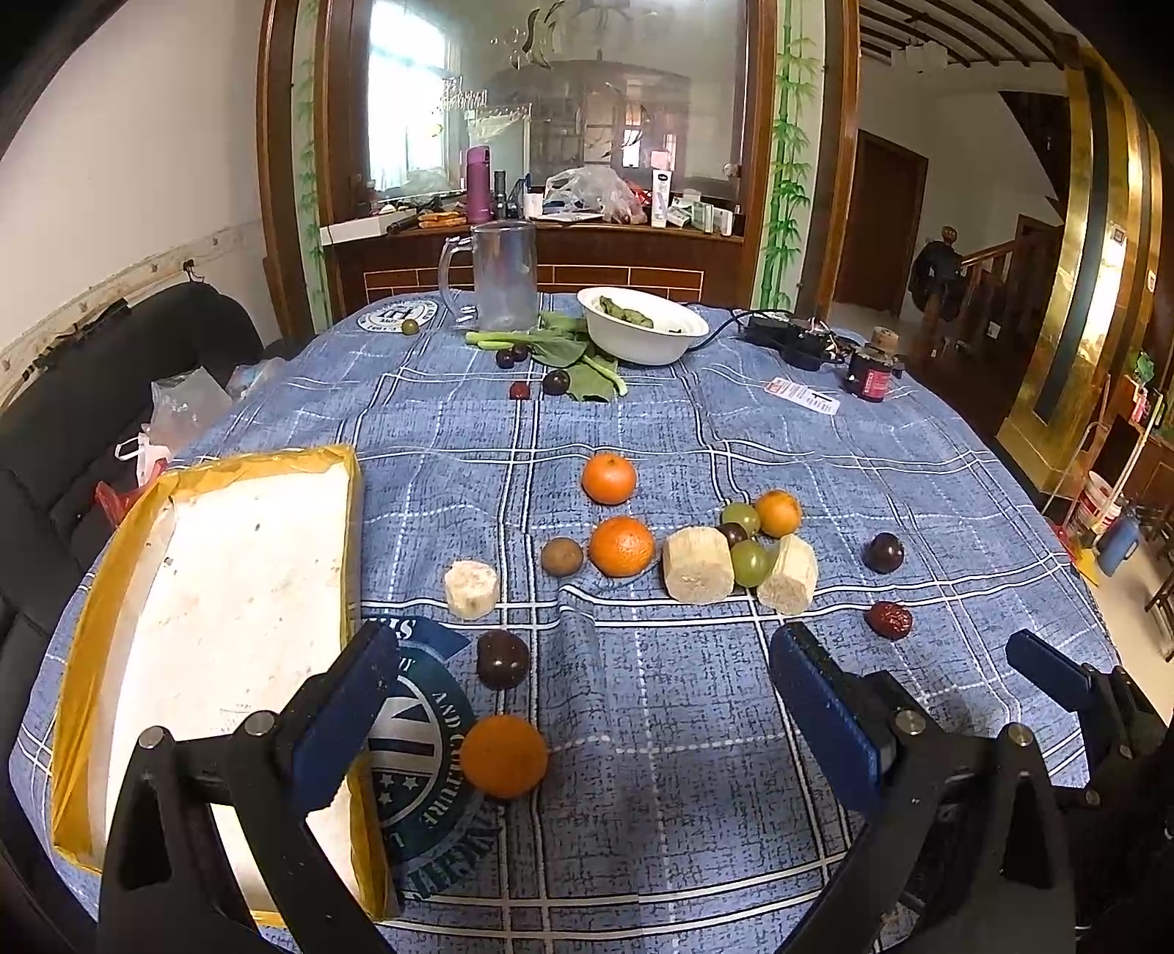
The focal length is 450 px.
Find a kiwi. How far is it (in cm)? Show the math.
Location: (562, 556)
Edges: (540, 556), (584, 559)
Size in pixels = sqrt((584 - 540)^2 + (559 - 556)^2) = 44 px
Real size ≈ 2.4 cm
Depth = focal length * real size / size in pixels = 450 * 2.4 / 44 = 24.5 cm
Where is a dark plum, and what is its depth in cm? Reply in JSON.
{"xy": [503, 659], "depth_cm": 19.6}
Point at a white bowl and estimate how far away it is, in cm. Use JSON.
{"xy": [643, 335], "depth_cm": 43.1}
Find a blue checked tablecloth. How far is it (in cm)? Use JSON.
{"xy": [661, 734], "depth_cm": 18.2}
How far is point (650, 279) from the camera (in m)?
1.089
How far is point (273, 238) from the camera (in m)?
1.027
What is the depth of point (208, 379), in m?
0.619
